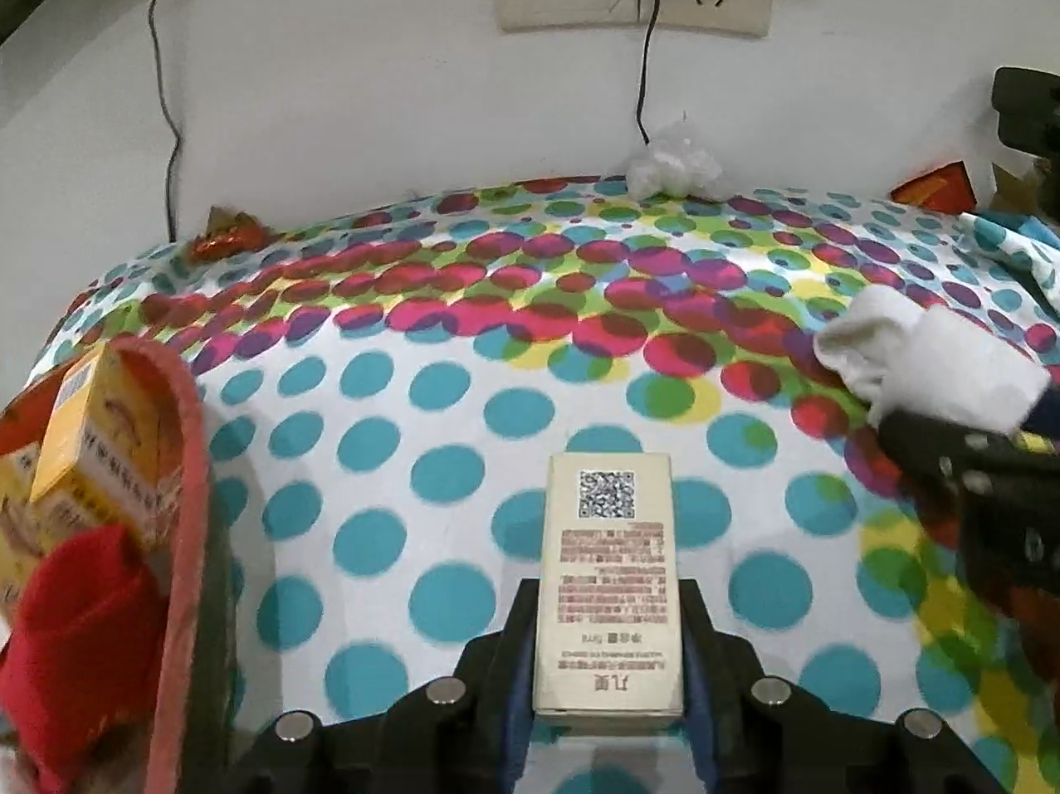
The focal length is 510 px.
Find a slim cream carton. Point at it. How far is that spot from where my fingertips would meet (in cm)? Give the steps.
Where the fingertips would meet: at (605, 590), depth ~ 13.1 cm
Slim cream carton: at (608, 591), depth ~ 10.0 cm
Ahead = object depth - fingertip depth = 10.0 - 13.1 = -3.1 cm
Right of the fingertips ~ 0.1 cm
Down from the fingertips ~ -0.8 cm
Total distance = sqrt(ahead**2 + right**2 + down**2) = sqrt((-3.1)**2 + 0.1**2 + (-0.8)**2) = 3.2 cm
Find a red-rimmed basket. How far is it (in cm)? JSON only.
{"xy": [178, 548], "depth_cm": 9.2}
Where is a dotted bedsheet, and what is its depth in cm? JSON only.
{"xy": [417, 416], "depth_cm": 17.4}
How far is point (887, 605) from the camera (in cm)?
12.6
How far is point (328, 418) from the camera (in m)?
0.173
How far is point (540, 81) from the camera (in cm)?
25.8
